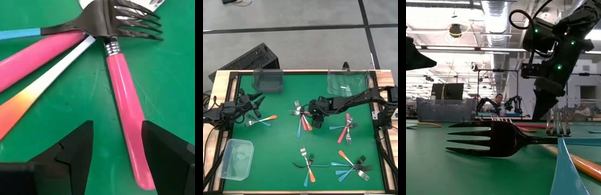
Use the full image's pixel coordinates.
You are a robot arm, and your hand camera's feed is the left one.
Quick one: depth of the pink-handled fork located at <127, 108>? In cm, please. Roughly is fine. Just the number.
12

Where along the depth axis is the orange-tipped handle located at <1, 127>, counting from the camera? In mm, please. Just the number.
124

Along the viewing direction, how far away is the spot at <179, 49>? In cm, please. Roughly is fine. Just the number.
14

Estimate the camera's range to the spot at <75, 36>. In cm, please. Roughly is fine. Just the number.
13

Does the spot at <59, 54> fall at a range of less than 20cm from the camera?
yes

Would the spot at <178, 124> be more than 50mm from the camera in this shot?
yes

